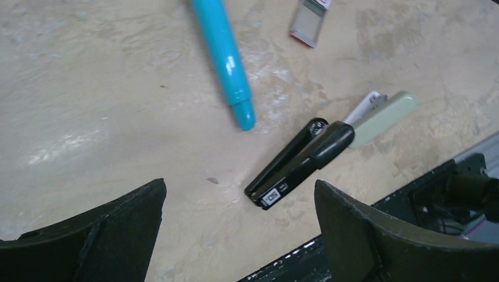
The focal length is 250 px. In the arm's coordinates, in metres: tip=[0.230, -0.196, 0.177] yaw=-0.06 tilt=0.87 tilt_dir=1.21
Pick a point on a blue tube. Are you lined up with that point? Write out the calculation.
Blue tube: pixel (217, 49)
Going straight down, the gripper lands at: (198, 160)
Gap right in the picture ≈ 0.015 m
Gap up in the picture ≈ 0.124 m
Picture right, in the arm's axes = (cos(yaw), sin(yaw)) = (cos(-0.06), sin(-0.06)) = (0.998, -0.060)
Picture up, in the arm's axes = (-sin(yaw), cos(yaw)) = (0.060, 0.998)
Move = gap right · picture right + gap up · picture up = 0.015 · (0.998, -0.060) + 0.124 · (0.060, 0.998) = (0.022, 0.123) m
Goal = tip + move = (0.230, -0.196) + (0.022, 0.123) = (0.252, -0.073) m
Distance to move = √(0.022² + 0.123²) = 0.125 m
Lined up (within 0.02 m)? 0.125 ≥ 0.02, so no
